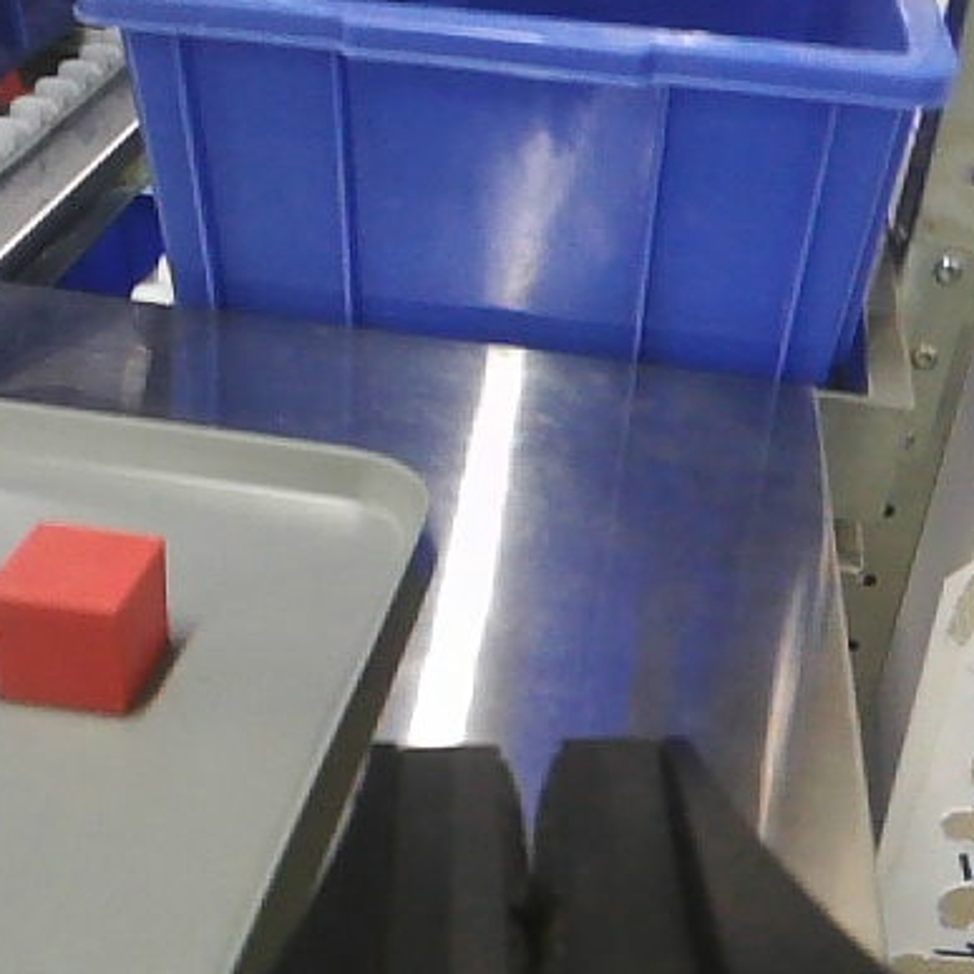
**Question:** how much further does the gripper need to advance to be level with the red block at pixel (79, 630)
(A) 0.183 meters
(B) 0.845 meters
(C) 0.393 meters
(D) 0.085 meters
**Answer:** A

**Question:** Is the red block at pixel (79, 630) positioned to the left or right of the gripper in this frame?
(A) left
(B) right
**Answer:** A

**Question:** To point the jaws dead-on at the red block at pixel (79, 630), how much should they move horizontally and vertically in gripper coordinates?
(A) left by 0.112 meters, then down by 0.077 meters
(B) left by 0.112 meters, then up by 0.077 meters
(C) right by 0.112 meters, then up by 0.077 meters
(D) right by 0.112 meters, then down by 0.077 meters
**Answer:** A

